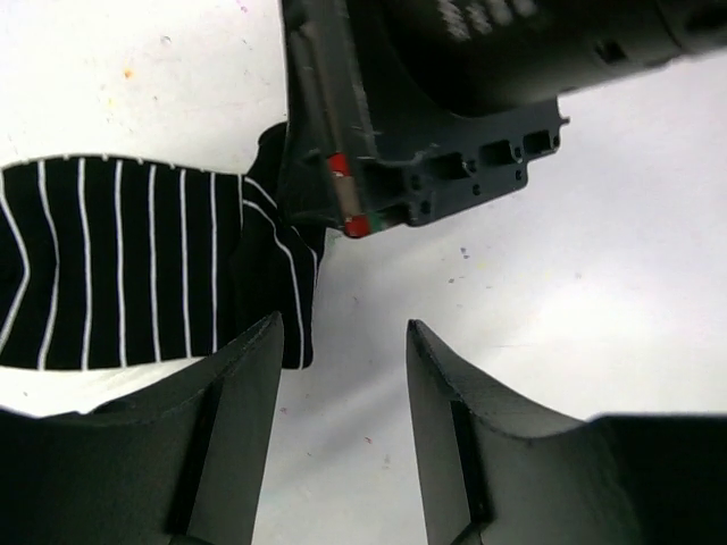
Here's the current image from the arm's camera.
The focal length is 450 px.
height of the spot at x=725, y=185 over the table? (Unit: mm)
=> 0 millimetres
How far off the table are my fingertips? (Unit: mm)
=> 55 millimetres
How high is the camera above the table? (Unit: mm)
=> 199 millimetres
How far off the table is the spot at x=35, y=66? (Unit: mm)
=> 0 millimetres
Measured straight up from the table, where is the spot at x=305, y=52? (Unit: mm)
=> 101 millimetres
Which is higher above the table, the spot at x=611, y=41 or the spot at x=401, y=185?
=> The spot at x=611, y=41
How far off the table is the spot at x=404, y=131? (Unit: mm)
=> 112 millimetres
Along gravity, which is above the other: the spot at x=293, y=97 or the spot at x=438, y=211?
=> The spot at x=438, y=211
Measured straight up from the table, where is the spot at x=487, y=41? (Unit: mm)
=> 133 millimetres
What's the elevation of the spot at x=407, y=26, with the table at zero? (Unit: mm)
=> 122 millimetres
